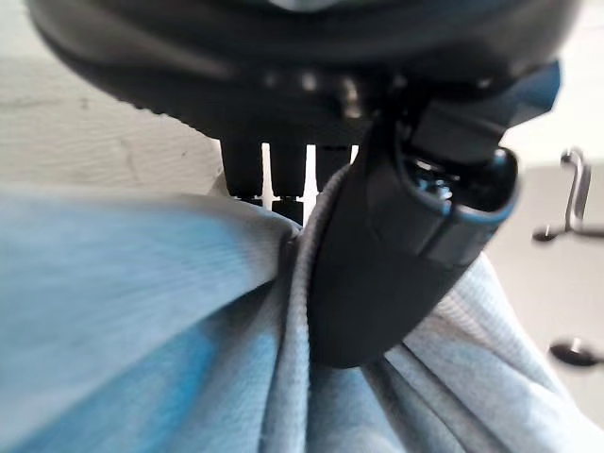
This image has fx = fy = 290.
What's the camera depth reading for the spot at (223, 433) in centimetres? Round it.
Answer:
4 cm
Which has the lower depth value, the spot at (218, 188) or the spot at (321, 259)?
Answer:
The spot at (321, 259)
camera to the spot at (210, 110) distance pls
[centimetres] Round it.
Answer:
6 cm
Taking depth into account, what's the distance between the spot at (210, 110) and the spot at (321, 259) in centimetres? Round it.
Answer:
4 cm
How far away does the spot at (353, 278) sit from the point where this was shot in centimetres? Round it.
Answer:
6 cm
